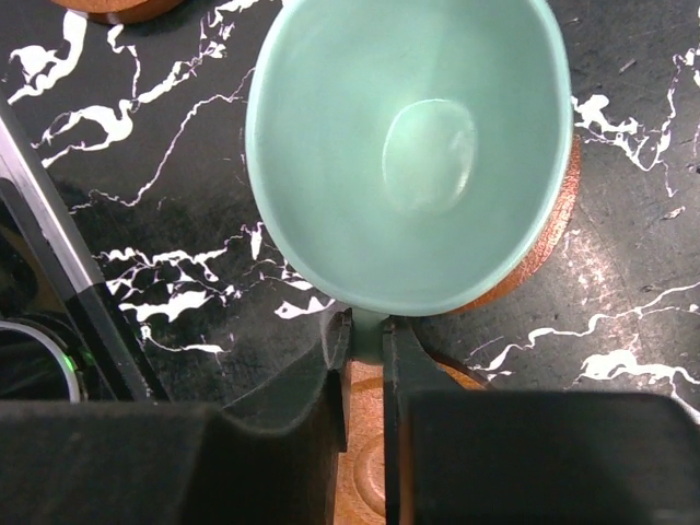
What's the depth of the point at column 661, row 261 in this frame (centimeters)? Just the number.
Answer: 16.9
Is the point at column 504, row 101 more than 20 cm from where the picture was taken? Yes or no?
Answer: No
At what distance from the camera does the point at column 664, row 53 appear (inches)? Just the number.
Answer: 6.4
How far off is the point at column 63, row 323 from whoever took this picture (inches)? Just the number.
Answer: 9.4
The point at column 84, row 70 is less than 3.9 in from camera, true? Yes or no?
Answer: No
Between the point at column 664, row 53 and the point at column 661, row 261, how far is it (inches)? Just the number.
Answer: 3.0
